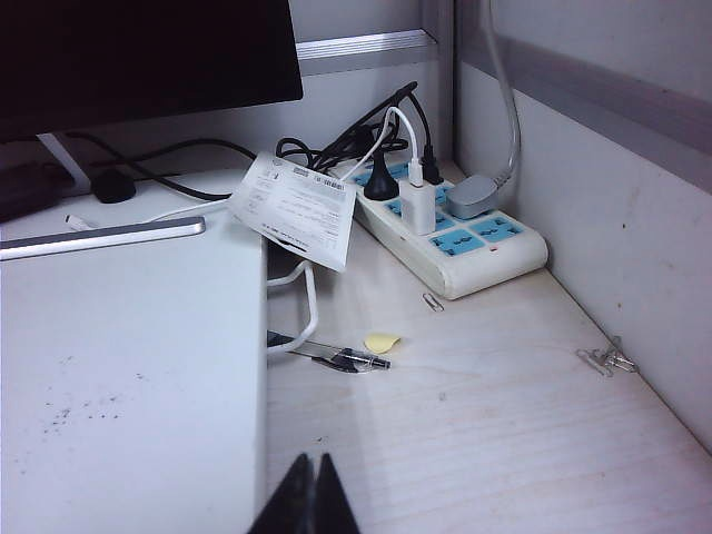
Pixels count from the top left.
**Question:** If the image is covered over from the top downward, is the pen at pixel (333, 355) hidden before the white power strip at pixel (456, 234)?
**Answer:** no

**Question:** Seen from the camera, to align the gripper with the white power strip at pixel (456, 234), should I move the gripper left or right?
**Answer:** right

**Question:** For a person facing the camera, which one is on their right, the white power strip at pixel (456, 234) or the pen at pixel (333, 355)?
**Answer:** the pen

